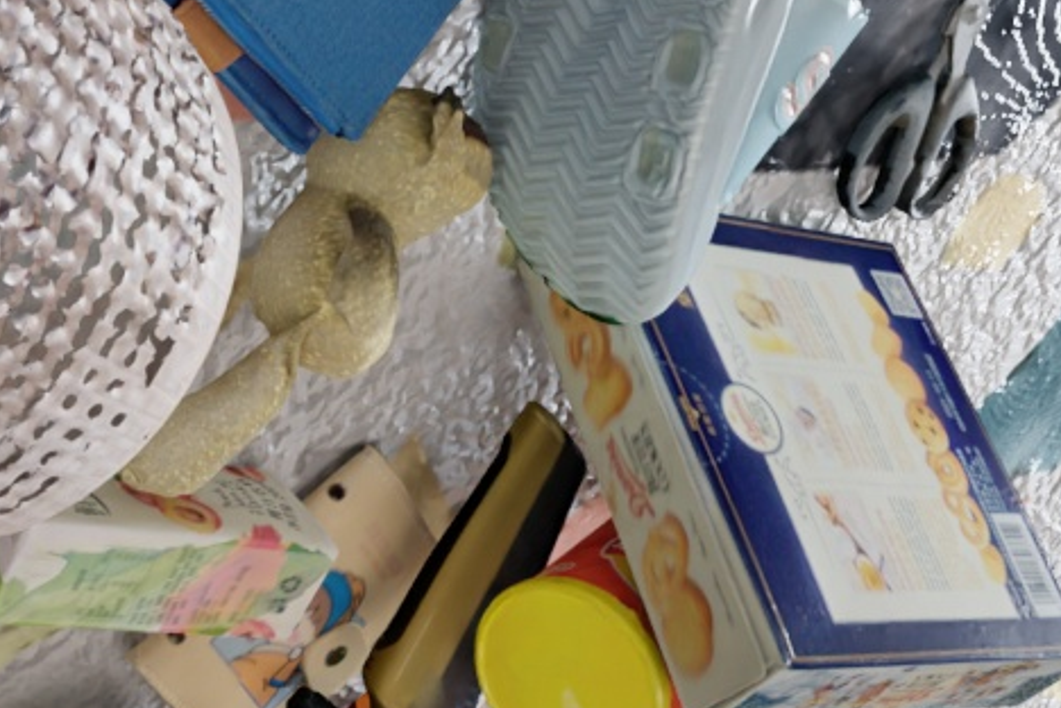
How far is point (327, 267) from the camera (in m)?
0.61
